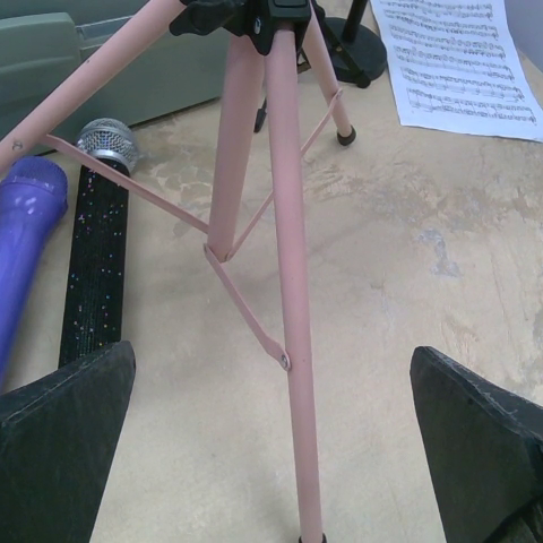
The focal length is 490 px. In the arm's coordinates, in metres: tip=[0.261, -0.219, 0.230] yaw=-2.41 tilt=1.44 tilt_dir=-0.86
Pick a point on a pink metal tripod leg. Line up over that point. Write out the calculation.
Pink metal tripod leg: pixel (281, 59)
Spot straight below the gripper: (217, 489)
Error right in the image ≈ -0.004 m
Error up in the image ≈ 0.120 m
Image right, in the arm's axes = (cos(yaw), sin(yaw)) = (cos(-2.41), sin(-2.41)) = (-0.744, -0.668)
Image up, in the arm's axes = (-sin(yaw), cos(yaw)) = (0.668, -0.744)
Move = error right * image right + error up * image up = -0.004 * (-0.744, -0.668) + 0.120 * (0.668, -0.744) = (0.083, -0.087) m
Goal = tip + move = (0.261, -0.219) + (0.083, -0.087) = (0.344, -0.306) m
Distance to move = sqrt(0.083^2 + (-0.087)^2) = 0.120 m
Lined up to begin with (within 0.02 m)? 0.120 >= 0.02, so no
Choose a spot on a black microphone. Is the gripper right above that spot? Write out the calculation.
Black microphone: pixel (108, 141)
Spot straight below the gripper: (217, 489)
Error right in the image ≈ -0.117 m
Error up in the image ≈ 0.247 m
Image right, in the arm's axes = (cos(yaw), sin(yaw)) = (cos(-2.41), sin(-2.41)) = (-0.744, -0.668)
Image up, in the arm's axes = (-sin(yaw), cos(yaw)) = (0.668, -0.744)
Move = error right * image right + error up * image up = -0.117 * (-0.744, -0.668) + 0.247 * (0.668, -0.744) = (0.252, -0.106) m
Goal = tip + move = (0.261, -0.219) + (0.252, -0.106) = (0.513, -0.325) m
Distance to move = sqrt(0.252^2 + (-0.106)^2) = 0.273 m
Lined up (within 0.02 m)? 0.273 >= 0.02, so no
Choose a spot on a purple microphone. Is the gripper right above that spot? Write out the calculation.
Purple microphone: pixel (31, 192)
Spot straight below the gripper: (217, 489)
Error right in the image ≈ -0.160 m
Error up in the image ≈ 0.188 m
Image right, in the arm's axes = (cos(yaw), sin(yaw)) = (cos(-2.41), sin(-2.41)) = (-0.744, -0.668)
Image up, in the arm's axes = (-sin(yaw), cos(yaw)) = (0.668, -0.744)
Move = error right * image right + error up * image up = -0.160 * (-0.744, -0.668) + 0.188 * (0.668, -0.744) = (0.245, -0.033) m
Goal = tip + move = (0.261, -0.219) + (0.245, -0.033) = (0.506, -0.252) m
Distance to move = sqrt(0.245^2 + (-0.033)^2) = 0.247 m
Lined up (within 0.02 m)? 0.247 >= 0.02, so no
